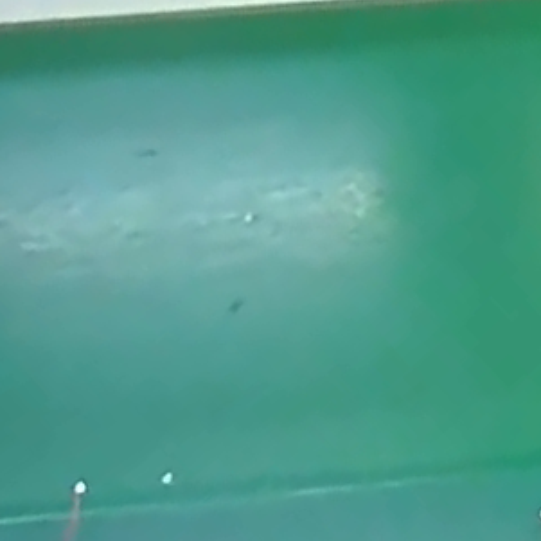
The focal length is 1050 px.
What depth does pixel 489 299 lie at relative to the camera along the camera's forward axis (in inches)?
29.24

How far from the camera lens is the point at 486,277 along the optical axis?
73.6 cm

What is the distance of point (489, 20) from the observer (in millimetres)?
726

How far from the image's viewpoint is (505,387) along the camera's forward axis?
2.436ft
